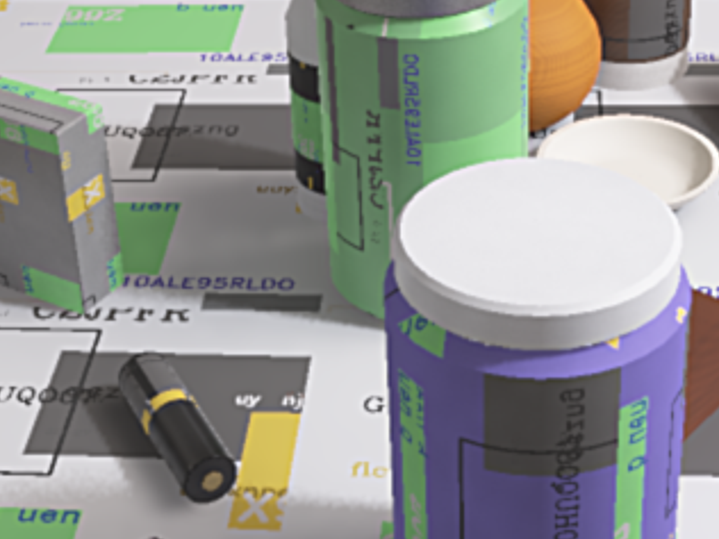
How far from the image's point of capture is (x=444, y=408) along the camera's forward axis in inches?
19.78

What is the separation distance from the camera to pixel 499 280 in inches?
19.19

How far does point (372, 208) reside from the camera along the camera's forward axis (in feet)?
2.275

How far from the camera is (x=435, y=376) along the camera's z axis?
19.63 inches

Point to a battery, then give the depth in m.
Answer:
(178, 428), 0.644 m

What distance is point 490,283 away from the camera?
487 millimetres
